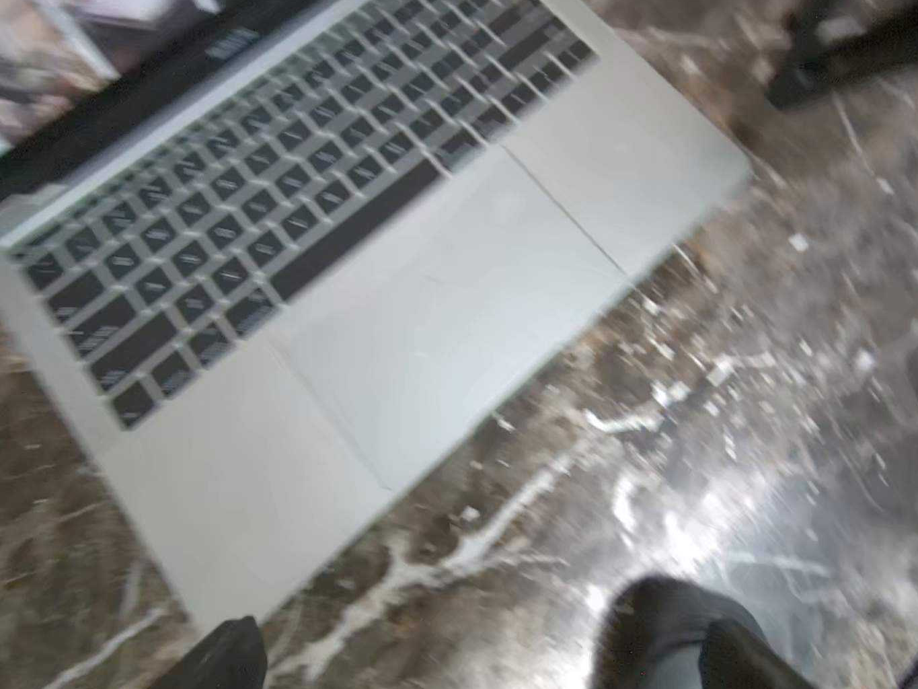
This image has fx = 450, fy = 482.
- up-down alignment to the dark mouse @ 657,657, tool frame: down: 6 centimetres
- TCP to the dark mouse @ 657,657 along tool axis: 4 centimetres
